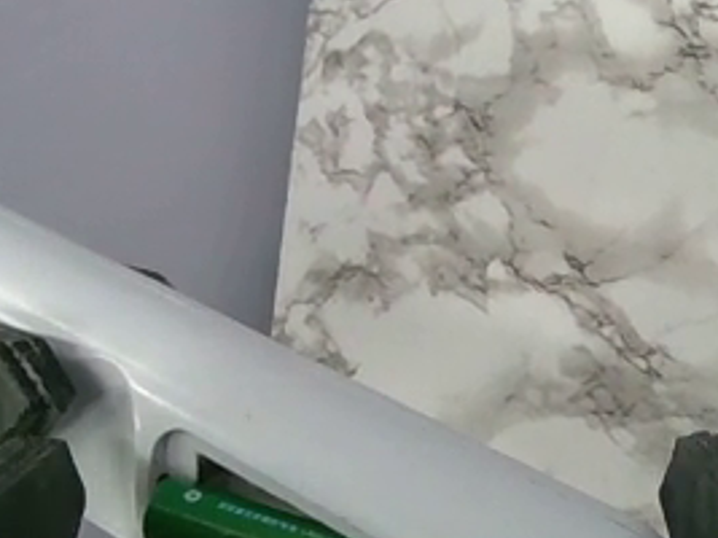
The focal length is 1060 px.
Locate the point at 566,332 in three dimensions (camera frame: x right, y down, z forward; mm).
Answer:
(81, 25, 411)

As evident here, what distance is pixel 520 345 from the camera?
1.429 feet

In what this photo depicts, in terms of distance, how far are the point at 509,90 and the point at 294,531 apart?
0.342 m

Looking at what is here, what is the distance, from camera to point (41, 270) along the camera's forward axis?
0.556 ft

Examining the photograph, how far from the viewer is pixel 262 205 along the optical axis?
2.265 ft

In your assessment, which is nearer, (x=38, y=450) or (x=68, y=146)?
(x=38, y=450)

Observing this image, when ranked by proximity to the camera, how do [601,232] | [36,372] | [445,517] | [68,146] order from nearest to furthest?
[445,517] → [36,372] → [601,232] → [68,146]

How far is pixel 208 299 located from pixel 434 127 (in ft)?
0.790

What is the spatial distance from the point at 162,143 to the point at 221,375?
52.5 cm

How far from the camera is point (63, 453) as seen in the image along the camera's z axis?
14.7 cm

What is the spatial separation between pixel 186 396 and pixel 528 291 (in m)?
0.301

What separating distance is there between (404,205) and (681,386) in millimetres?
206

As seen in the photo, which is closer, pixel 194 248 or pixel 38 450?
pixel 38 450

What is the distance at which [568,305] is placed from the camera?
1.347 ft

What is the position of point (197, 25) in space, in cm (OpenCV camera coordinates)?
(-9.7, -14.7, 65.5)

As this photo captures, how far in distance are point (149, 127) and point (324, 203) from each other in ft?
0.408

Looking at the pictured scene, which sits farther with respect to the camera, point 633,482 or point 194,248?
point 194,248

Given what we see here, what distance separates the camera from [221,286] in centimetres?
69.0

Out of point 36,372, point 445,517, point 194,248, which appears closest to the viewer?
point 445,517

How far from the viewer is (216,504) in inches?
5.73

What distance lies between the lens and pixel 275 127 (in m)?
0.686

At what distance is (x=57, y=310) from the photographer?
6.43 inches

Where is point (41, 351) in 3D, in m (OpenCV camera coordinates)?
(-0.046, 0.012, 0.154)
